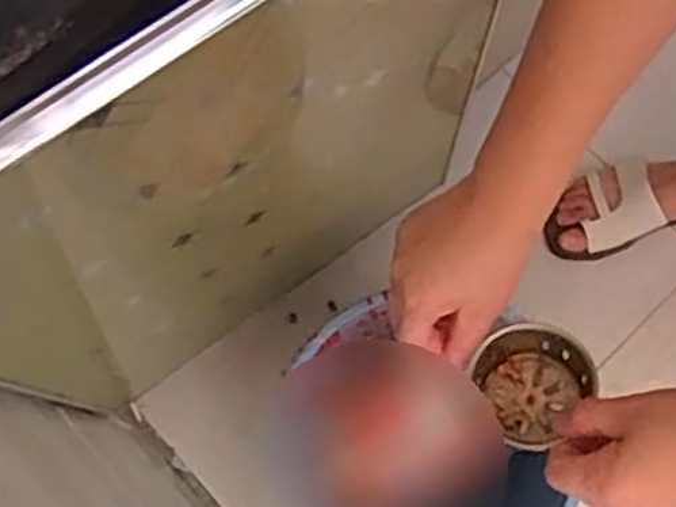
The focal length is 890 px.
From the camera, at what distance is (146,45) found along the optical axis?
365mm

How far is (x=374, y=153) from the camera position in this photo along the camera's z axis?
1.105 m

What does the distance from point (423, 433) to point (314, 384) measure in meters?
0.135

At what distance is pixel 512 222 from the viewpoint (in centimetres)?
47.8

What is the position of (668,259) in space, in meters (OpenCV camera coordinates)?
(0.389, 0.007, 1.050)

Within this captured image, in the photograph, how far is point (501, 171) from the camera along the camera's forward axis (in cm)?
47.3

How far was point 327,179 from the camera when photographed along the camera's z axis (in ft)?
3.586

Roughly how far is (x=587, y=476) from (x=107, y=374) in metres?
0.472

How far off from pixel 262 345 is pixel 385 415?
0.696 feet

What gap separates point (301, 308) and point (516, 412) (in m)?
0.508

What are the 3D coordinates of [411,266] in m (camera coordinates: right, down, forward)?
(0.042, 0.007, 0.515)

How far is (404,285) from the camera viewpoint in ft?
1.698

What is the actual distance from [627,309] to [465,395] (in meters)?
0.290

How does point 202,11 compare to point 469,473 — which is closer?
point 202,11

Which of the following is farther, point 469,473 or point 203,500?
point 203,500

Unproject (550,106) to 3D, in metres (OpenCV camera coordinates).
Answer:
(0.106, -0.073, 0.444)

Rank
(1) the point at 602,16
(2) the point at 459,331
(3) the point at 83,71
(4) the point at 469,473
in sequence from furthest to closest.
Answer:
(4) the point at 469,473, (2) the point at 459,331, (1) the point at 602,16, (3) the point at 83,71

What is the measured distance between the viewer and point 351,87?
1071mm

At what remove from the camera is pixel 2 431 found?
23.20 inches

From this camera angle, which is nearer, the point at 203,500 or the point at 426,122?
the point at 203,500

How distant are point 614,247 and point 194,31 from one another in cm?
76.7

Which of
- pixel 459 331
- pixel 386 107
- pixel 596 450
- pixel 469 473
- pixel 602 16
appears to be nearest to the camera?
pixel 602 16

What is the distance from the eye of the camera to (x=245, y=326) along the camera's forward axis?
40.87 inches
